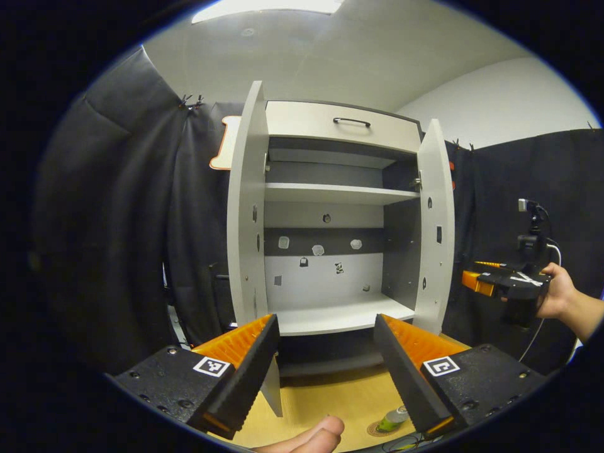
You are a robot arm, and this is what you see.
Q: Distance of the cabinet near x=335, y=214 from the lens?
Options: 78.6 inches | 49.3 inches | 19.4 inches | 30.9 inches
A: 30.9 inches
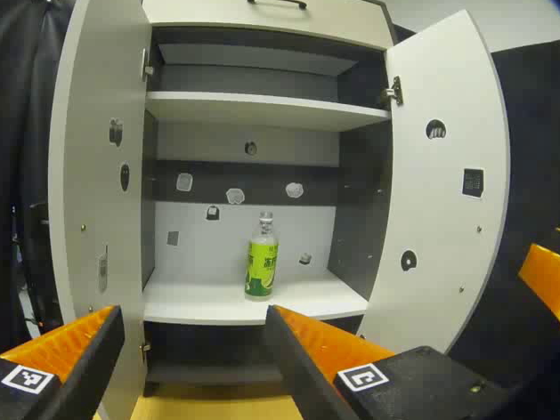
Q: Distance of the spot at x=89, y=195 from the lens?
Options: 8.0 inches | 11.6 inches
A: 8.0 inches
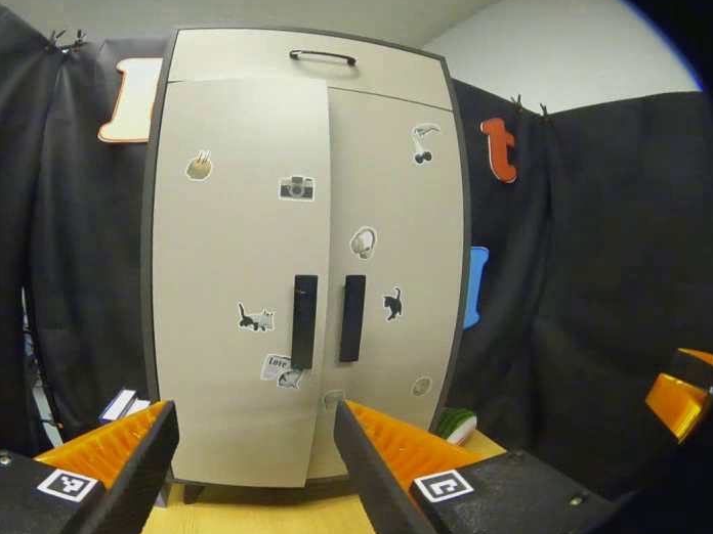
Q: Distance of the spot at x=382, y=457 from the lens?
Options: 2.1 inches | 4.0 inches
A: 4.0 inches
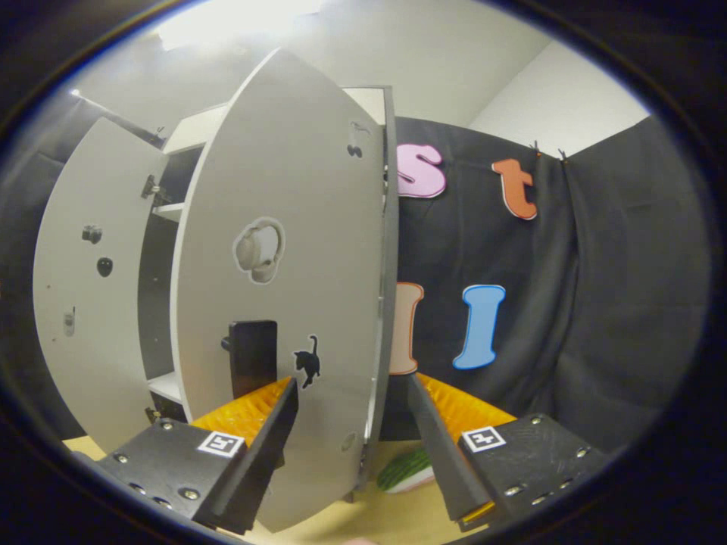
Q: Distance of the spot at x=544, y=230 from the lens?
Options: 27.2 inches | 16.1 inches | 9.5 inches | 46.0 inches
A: 27.2 inches
